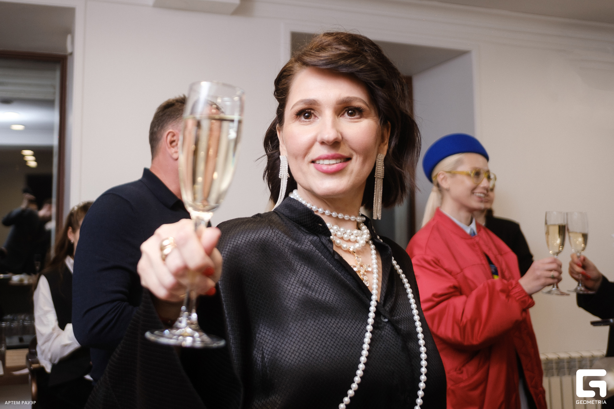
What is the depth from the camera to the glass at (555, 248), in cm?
123.0
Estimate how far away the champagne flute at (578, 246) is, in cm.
123.0
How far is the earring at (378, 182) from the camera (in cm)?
68.0
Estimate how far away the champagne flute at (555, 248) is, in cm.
123.0
